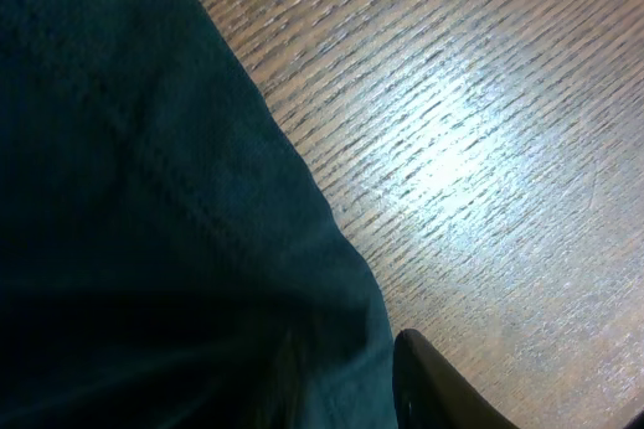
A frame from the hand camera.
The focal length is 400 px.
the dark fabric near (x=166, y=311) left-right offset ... 4 centimetres to the left.
